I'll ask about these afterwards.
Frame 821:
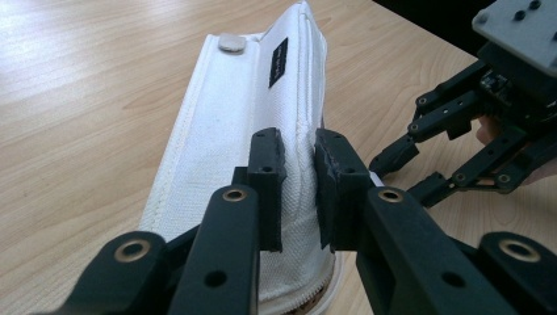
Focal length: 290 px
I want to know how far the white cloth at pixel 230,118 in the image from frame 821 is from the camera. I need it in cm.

approx. 20.6 cm

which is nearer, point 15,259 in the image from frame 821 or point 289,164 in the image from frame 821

point 289,164 in the image from frame 821

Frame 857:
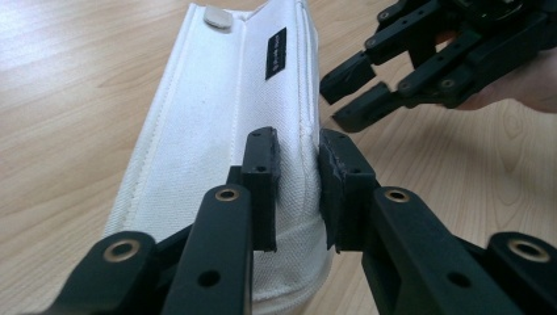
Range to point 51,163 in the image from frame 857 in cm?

approx. 16.2 cm

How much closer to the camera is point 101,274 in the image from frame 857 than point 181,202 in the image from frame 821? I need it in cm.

11.6 cm

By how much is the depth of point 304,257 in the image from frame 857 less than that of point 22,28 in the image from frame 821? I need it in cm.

14.4 cm

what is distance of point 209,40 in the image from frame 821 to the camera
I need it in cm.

approx. 26.5 cm

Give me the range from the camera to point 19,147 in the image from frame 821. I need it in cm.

approx. 18.0 cm

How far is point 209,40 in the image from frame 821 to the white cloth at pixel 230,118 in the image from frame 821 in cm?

approx. 10.6 cm

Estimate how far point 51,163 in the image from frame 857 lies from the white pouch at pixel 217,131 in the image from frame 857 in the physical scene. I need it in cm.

approx. 9.6 cm

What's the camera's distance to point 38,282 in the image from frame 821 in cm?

approx. 13.9 cm

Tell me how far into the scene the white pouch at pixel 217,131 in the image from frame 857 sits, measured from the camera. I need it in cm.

approx. 19.2 cm

